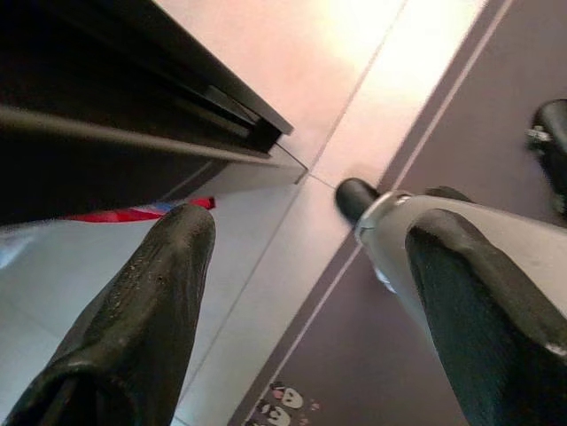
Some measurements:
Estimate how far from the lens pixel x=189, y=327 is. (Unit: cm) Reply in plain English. Somewhere near 8.0 cm.
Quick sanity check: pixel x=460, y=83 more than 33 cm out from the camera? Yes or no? Yes.
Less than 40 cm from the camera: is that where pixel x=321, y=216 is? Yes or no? No.
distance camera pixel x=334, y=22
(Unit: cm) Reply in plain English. Depth: 61.5 cm.
